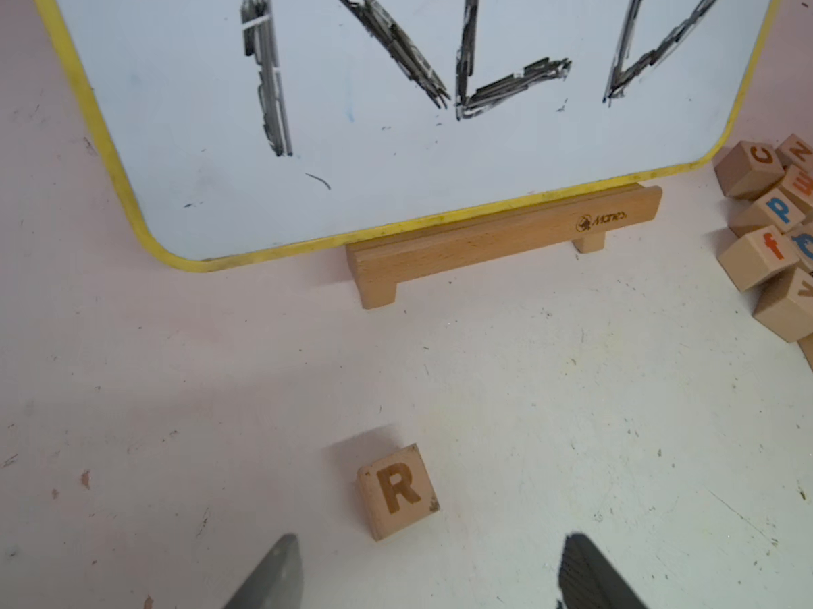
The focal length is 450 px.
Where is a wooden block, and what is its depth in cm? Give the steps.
Position in the image: (395, 485)
Endpoints: (364, 505), (429, 479)
Apparent span = sqrt((429 - 364)**2 + (505 - 479)**2) = 70 px
Real span ~ 3.0 cm
Depth = focal length * real span / apparent span = 450 * 3.0 / 70 = 19.3 cm
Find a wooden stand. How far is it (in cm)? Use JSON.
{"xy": [399, 257], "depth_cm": 22.0}
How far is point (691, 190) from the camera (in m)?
0.363
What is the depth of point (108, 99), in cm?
16.0
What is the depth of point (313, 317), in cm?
26.1
